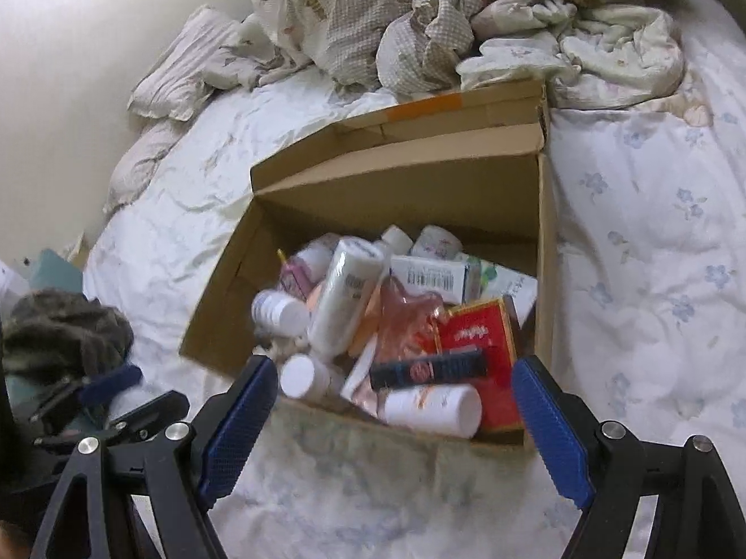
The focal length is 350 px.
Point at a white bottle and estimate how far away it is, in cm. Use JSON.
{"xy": [280, 314], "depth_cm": 27.4}
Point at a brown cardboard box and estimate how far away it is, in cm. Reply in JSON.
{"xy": [431, 161], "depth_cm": 24.0}
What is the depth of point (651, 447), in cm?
5.9
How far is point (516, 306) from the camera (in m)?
0.23
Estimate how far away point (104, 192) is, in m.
1.07
